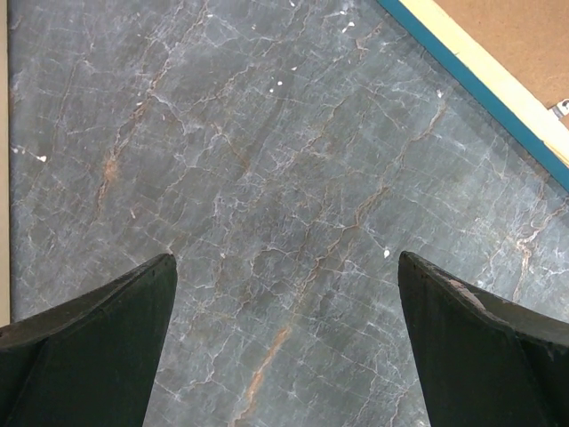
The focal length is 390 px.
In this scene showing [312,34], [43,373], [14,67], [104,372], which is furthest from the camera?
[14,67]

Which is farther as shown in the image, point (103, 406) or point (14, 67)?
point (14, 67)

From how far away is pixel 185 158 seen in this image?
267mm

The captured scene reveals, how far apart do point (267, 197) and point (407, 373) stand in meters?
0.141

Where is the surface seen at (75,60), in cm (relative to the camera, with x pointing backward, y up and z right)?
(-28.7, 11.4, -15.6)

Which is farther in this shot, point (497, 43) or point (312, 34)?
point (312, 34)

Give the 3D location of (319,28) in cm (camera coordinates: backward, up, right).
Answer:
(-25.7, 12.4, 2.3)

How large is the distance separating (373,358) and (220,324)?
0.101 meters

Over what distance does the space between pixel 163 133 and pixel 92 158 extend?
2.22 inches

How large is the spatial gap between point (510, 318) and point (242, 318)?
0.635ft

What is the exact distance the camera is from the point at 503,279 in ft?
0.748

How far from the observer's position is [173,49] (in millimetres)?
274

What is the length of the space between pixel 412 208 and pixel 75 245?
235mm

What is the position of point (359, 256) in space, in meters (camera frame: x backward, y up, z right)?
(-0.243, -0.027, 0.048)

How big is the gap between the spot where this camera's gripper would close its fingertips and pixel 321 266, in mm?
102

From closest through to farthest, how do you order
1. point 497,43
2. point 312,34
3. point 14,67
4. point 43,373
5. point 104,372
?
point 43,373
point 104,372
point 497,43
point 312,34
point 14,67

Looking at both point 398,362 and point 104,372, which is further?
point 398,362

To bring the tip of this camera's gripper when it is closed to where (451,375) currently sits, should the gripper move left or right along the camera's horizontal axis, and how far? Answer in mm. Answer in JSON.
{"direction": "right", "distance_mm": 43}

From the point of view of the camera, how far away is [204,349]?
0.842 ft

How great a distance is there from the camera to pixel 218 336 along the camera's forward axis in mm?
256

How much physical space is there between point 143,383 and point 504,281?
0.682 feet

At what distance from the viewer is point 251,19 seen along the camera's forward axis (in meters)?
0.265

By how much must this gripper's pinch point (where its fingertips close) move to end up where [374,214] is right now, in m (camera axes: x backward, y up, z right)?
(-0.094, 0.018, 0.057)

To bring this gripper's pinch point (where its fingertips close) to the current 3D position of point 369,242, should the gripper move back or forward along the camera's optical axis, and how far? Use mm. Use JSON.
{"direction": "forward", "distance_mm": 94}

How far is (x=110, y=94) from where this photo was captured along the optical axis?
0.280 m

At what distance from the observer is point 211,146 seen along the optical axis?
265mm

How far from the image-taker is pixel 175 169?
268 millimetres
